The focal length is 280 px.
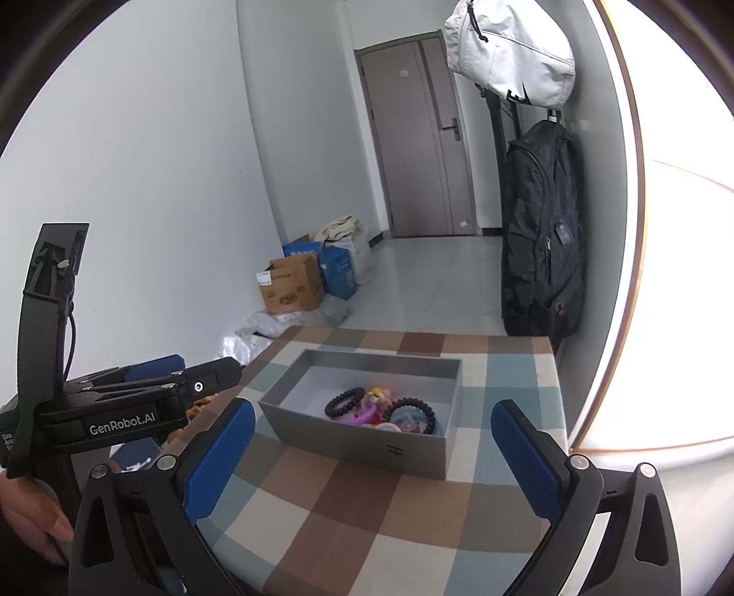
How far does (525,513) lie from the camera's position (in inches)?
6.33

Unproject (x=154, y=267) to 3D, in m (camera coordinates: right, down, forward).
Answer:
(-0.827, -0.196, 0.813)

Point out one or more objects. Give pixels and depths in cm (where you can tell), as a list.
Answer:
- pink ring (363,417)
- black bead bracelet (344,401)
- checked table (367,527): 18.3 cm
- grey open box (358,440): 21.9 cm
- black coil hair tie (413,413)

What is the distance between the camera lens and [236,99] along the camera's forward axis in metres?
0.974

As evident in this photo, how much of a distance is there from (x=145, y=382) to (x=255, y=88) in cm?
171.5

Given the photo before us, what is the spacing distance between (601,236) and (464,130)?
7.226ft

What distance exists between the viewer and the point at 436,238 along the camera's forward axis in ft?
8.067

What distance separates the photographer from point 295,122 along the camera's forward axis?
1.420 metres

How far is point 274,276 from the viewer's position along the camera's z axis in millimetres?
1220

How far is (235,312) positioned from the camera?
1.196 metres

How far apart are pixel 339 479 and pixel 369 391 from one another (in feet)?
0.333

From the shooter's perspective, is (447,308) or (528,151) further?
(447,308)

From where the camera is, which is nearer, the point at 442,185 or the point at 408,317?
the point at 408,317

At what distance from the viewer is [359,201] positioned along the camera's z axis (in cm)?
225.2

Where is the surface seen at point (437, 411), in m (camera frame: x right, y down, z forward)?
(0.067, 0.097, 0.283)

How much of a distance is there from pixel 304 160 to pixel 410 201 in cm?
119.0

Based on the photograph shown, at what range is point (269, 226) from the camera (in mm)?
1348

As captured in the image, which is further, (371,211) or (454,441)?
(371,211)
